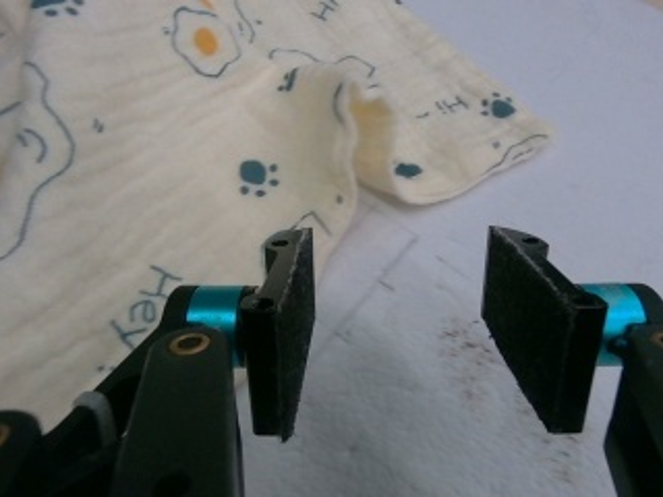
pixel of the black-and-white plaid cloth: not in frame
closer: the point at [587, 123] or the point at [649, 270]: point at [649, 270]
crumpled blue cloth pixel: no crumpled blue cloth visible
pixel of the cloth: [123, 177]
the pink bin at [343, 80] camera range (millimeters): not in view
